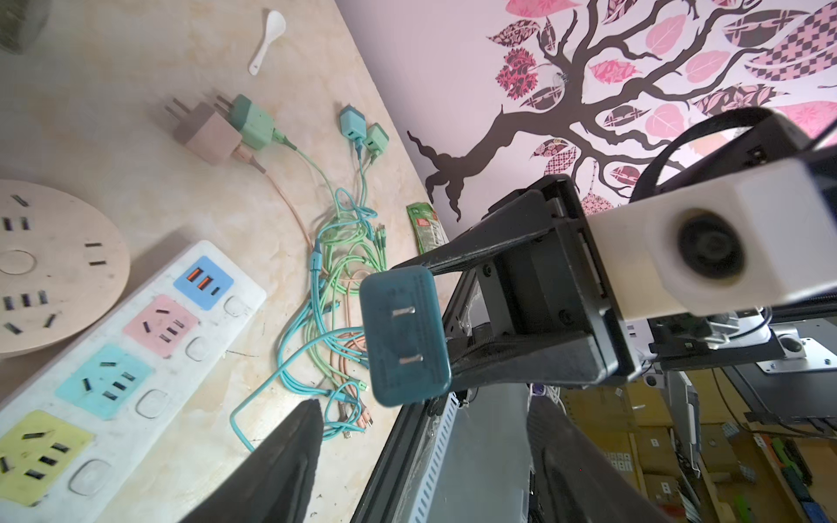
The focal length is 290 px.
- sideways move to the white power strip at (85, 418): 210 millimeters to the left
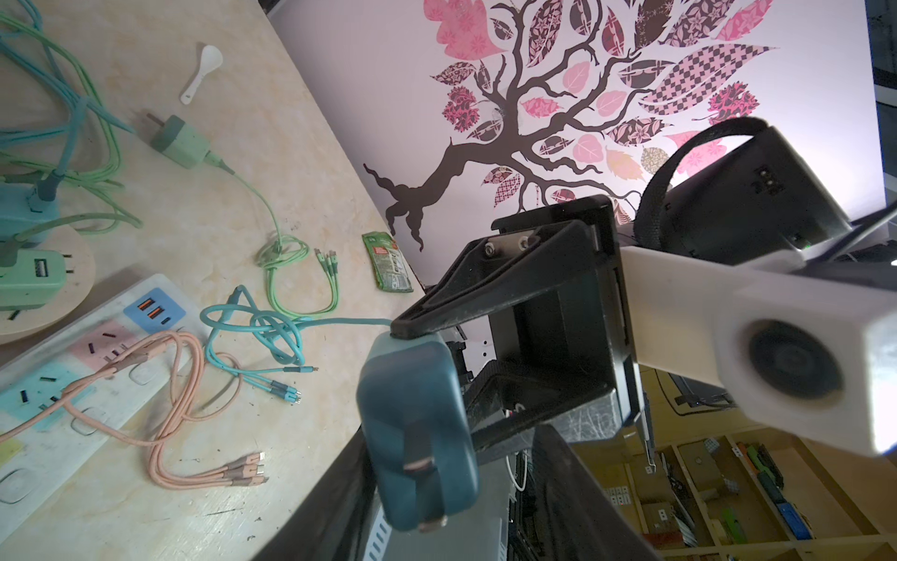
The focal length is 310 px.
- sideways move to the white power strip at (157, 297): 277 millimeters to the left
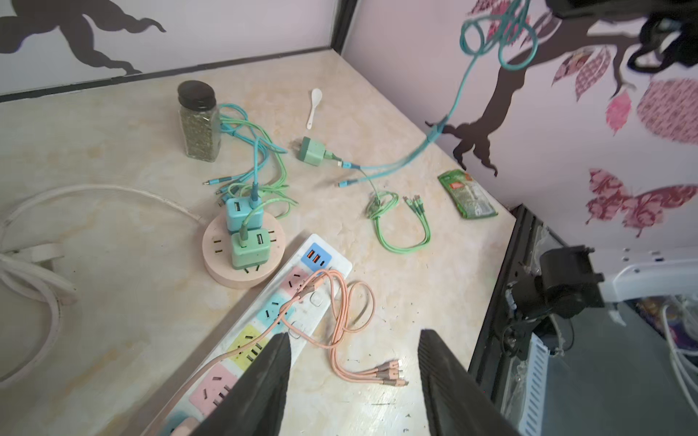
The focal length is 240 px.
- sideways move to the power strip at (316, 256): 49 millimeters to the left
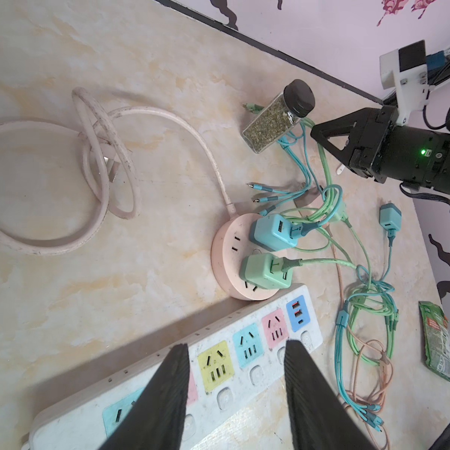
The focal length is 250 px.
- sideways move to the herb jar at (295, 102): 77 millimeters to the right
